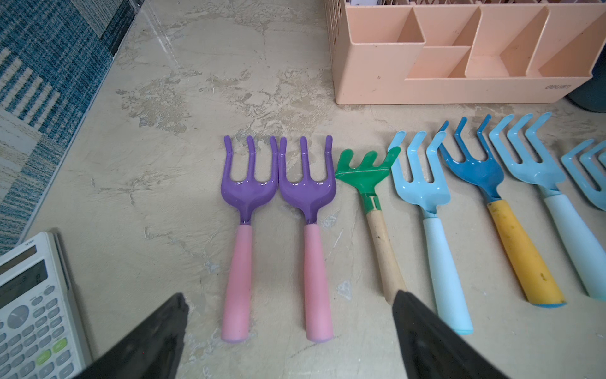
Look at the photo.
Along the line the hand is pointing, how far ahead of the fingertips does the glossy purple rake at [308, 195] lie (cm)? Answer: about 16 cm
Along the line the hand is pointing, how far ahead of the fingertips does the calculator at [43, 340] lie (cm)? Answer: about 5 cm
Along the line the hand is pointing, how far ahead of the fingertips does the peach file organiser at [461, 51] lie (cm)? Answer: about 25 cm
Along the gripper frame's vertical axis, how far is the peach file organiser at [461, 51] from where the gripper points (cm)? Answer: up 11 cm
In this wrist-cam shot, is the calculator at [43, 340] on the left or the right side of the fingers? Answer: left
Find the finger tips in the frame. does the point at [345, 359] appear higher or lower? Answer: lower
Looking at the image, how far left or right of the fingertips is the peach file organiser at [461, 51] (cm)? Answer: right 21 cm
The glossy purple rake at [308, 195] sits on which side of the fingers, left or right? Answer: right
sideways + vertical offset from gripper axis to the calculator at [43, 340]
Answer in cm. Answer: left 24 cm and down 12 cm
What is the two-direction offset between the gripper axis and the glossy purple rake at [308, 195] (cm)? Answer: right 2 cm and down 4 cm
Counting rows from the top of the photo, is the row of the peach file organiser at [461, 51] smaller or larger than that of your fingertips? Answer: smaller
